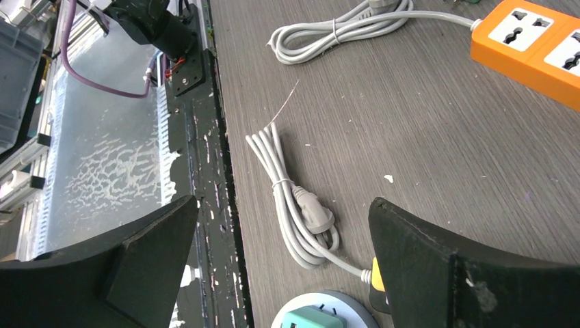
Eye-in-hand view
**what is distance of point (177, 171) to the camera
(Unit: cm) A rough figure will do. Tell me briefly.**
Along the camera's viewing axis, point (177, 171) is 46 cm out.

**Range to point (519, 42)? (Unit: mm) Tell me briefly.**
Seen from the camera, point (519, 42) lies at a depth of 252 mm.

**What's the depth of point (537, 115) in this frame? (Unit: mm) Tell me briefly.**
The distance between the lens and point (537, 115) is 256 mm.

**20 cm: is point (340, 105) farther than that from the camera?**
Yes

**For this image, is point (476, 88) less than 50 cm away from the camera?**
Yes

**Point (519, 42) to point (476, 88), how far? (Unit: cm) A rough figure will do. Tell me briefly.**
Measured in 3D, the distance from point (519, 42) to point (476, 88) is 5 cm.

